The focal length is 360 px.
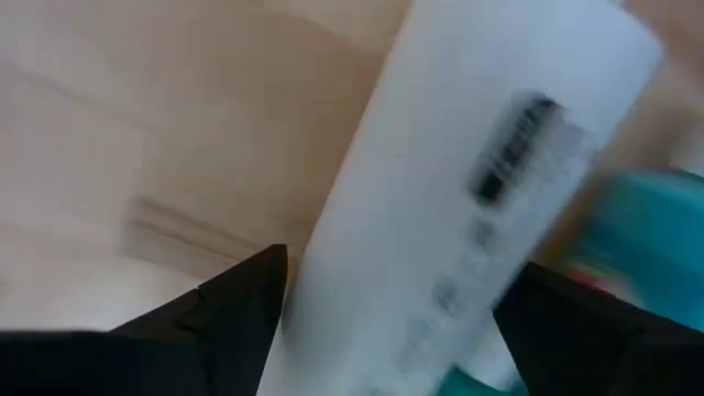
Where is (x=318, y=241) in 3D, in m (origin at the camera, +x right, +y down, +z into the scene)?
(-0.008, 0.011, 0.089)

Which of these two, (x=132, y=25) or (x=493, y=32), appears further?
(x=132, y=25)

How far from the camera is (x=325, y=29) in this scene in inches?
3.56

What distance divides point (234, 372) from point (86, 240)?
69 mm

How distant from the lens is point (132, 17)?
0.083 m

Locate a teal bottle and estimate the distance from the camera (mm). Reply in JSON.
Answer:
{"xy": [637, 238], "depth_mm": 103}

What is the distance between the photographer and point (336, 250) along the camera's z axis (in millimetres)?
83

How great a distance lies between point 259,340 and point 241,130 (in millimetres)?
55

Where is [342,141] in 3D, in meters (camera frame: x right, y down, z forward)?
(-0.003, -0.017, 0.104)

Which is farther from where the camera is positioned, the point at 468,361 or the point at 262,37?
the point at 468,361

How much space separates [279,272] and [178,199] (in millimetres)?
38

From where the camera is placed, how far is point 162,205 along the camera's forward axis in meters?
0.105

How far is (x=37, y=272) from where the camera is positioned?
0.108 metres

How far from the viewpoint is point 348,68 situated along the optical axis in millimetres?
95

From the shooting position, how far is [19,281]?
0.357 feet

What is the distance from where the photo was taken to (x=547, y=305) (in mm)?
76

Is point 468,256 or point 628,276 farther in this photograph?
point 628,276

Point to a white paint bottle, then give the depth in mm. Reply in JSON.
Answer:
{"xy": [473, 198], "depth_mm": 67}

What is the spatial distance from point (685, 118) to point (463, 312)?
0.361 ft
